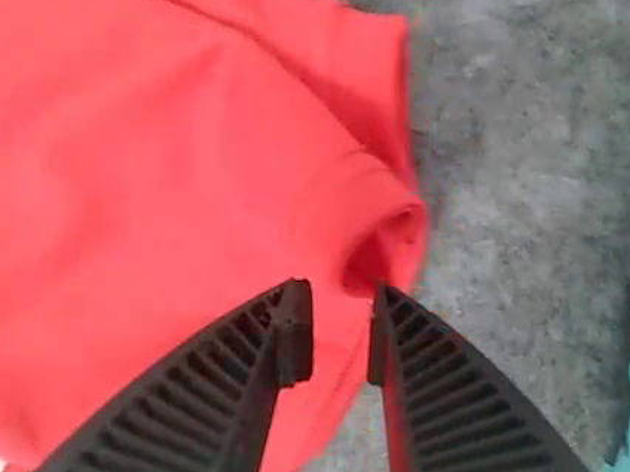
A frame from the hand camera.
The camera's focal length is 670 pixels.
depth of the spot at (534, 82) 199 mm.
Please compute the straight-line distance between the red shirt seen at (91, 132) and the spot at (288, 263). 70 mm.
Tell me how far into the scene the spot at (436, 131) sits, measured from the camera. 204 mm.
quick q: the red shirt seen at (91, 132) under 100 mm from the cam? No.
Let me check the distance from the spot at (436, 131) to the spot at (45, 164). 118 mm.
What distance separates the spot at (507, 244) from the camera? 208 mm.
